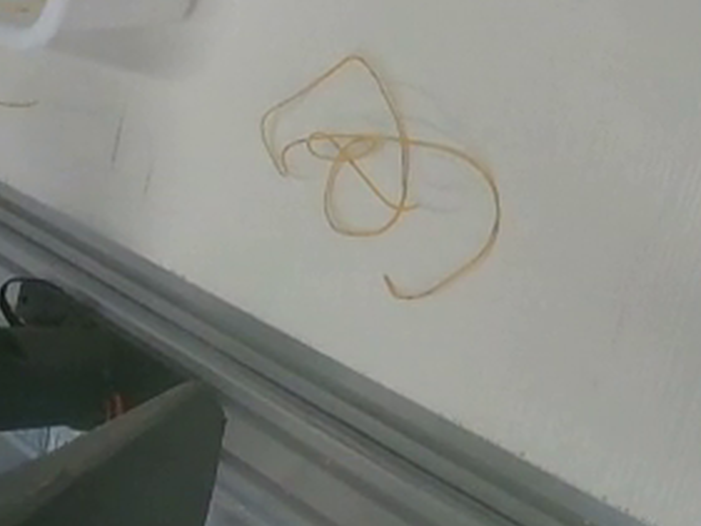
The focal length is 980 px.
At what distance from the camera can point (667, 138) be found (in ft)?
1.272

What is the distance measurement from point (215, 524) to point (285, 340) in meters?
0.121

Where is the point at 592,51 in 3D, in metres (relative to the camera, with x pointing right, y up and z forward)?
(0.105, 0.092, 0.414)

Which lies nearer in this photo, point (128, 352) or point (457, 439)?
point (457, 439)

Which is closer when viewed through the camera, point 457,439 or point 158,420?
point 158,420

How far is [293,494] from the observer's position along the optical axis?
534 mm

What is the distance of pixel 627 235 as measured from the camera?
15.70 inches

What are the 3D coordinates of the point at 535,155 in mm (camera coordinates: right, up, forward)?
(84, 48, 433)

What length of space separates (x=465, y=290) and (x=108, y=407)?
27.1 centimetres

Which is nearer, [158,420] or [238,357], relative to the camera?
[158,420]

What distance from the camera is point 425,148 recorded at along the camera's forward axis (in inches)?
18.81

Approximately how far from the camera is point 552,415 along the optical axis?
0.422 m

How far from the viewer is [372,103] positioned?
503 millimetres

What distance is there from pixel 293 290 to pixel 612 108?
0.211 meters

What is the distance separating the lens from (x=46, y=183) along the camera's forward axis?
0.716 meters

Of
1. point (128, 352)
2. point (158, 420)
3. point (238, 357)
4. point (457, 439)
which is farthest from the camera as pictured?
point (128, 352)

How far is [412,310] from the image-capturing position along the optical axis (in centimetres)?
48.0

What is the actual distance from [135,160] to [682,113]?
1.224 ft

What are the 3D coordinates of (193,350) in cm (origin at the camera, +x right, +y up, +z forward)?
(-9.1, -5.2, 59.8)

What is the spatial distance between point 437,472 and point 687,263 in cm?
16.4

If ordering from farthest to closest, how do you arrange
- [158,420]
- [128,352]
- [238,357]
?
[128,352] > [238,357] > [158,420]

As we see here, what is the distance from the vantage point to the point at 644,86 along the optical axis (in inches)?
15.59

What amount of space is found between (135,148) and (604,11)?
0.338 metres
